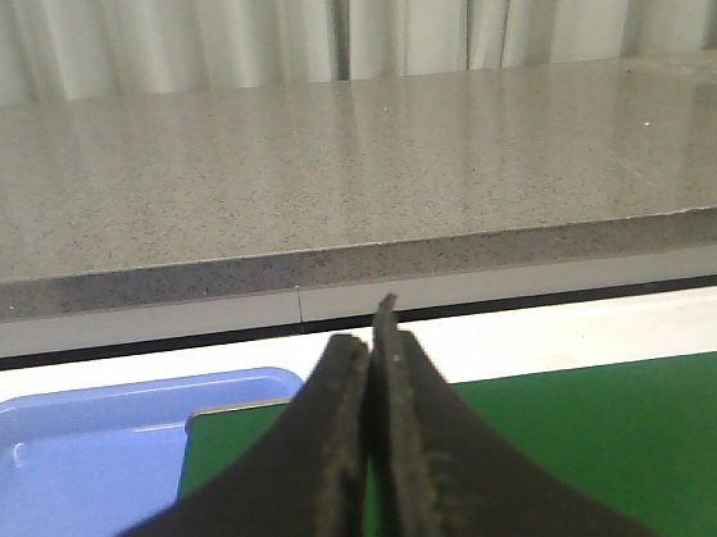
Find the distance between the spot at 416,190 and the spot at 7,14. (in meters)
Roughly 0.769 m.
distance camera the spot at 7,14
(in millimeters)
Close to 1001 mm.
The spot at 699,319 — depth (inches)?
The camera is 24.2 in from the spot at 699,319.
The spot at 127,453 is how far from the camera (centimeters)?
About 49.8 cm from the camera.
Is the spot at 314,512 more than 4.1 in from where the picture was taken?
no
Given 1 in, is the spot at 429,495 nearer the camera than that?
no
